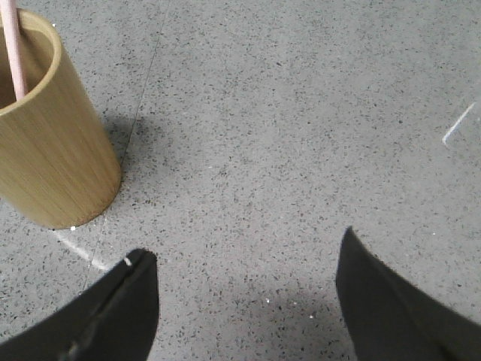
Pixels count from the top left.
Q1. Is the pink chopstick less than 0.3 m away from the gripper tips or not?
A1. yep

